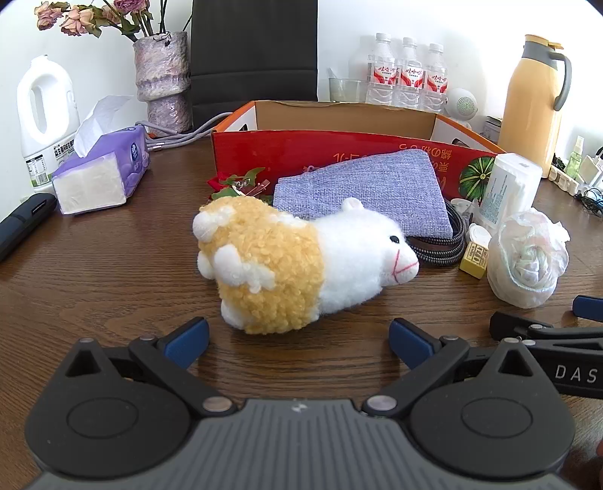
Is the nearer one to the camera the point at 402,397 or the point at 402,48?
the point at 402,397

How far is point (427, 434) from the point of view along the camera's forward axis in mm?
46

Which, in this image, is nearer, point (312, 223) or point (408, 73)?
point (312, 223)

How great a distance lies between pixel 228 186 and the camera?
222 mm

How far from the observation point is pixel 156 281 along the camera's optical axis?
18.7cm

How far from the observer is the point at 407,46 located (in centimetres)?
46.6

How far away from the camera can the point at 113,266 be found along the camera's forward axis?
19.9cm

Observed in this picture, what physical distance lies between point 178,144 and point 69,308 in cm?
38.3

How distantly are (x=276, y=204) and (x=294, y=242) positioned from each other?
77 mm

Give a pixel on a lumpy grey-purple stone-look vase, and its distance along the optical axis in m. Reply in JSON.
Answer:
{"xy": [162, 78], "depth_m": 0.446}

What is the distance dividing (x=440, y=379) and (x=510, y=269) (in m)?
0.13

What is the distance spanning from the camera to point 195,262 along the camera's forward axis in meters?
0.20

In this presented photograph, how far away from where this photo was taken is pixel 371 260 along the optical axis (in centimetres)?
14.7

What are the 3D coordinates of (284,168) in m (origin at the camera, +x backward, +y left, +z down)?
(-0.266, 0.016, -0.082)

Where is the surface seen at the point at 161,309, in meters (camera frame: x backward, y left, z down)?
(-0.167, 0.091, 0.037)

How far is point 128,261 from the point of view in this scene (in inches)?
8.04

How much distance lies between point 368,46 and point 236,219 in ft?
1.96

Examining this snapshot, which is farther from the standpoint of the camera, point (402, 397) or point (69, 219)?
point (69, 219)
